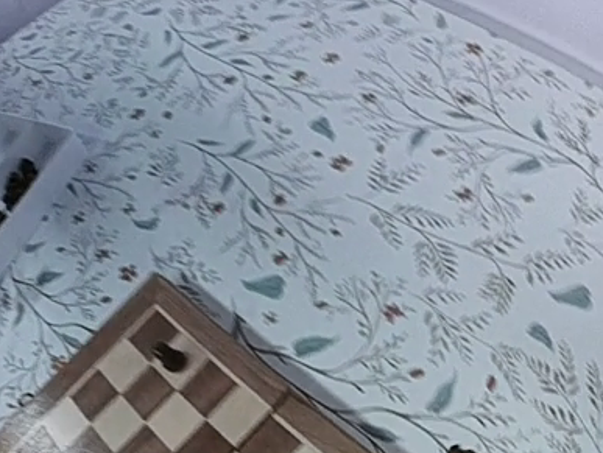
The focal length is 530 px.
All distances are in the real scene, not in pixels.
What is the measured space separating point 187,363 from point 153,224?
15.1cm

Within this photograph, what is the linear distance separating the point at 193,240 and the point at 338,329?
0.475 feet

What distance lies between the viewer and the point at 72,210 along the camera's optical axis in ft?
1.569

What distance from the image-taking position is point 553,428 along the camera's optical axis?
0.296 meters

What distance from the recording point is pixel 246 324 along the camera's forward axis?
379mm

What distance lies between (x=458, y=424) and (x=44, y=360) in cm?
32.1

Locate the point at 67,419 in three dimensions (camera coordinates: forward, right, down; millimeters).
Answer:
(333, -162, 138)

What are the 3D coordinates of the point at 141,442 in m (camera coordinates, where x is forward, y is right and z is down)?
(0.315, -0.102, 0.142)

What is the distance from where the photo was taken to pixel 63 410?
0.338 metres

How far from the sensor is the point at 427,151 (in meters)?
0.436

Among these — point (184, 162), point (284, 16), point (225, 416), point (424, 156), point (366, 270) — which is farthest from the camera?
point (284, 16)

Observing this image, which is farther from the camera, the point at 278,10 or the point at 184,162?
the point at 278,10

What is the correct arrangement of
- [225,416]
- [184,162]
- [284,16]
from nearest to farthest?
[225,416], [184,162], [284,16]

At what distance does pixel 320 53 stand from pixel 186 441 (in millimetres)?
397

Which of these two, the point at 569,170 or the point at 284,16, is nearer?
the point at 569,170

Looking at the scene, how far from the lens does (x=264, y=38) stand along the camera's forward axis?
1.867 ft

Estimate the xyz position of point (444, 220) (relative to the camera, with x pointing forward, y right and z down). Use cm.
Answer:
(39.6, 10.9, -0.4)

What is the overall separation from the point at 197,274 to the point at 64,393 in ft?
0.454

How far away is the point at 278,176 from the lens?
0.452m

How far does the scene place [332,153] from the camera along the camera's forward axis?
1.488ft

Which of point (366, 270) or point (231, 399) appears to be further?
point (366, 270)

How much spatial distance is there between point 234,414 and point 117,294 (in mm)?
159

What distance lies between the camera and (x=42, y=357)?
15.47 inches
